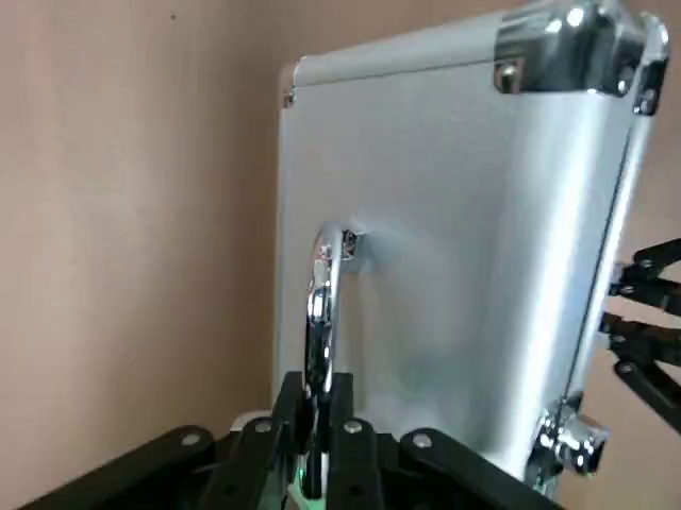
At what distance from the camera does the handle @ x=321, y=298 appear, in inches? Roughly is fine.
5 inches
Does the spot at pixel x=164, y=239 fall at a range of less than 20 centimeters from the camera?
no
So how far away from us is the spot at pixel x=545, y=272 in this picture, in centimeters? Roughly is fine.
13 centimeters
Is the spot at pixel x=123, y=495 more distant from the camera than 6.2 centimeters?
yes
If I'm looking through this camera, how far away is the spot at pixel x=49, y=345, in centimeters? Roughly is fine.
41 centimeters
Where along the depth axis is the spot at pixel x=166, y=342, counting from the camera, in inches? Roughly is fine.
16 inches
